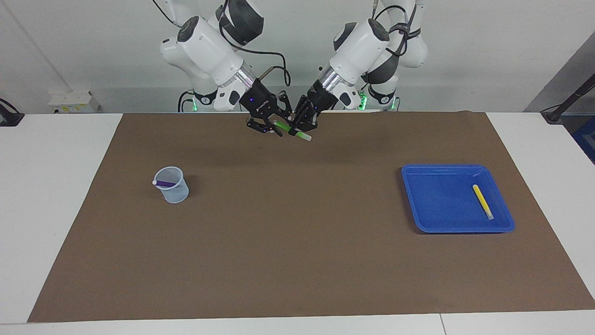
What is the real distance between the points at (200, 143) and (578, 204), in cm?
141.2
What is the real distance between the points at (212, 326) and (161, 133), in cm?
76.5
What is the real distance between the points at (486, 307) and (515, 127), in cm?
80.9
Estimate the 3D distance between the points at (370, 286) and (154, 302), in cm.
61.5
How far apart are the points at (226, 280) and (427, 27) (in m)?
1.663
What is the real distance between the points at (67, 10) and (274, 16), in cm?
105.3
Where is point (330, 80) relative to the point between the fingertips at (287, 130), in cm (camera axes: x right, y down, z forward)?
11.1, -10.6, -12.5
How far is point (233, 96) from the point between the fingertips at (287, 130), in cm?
21.1
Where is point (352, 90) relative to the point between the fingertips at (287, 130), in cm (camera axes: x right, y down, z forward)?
16.7, -8.8, -10.4
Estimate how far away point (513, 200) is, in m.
1.014
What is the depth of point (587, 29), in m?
1.687
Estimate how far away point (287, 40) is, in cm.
164.7
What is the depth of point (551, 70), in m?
1.901
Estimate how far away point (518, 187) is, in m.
1.046
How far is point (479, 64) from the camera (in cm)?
184.3
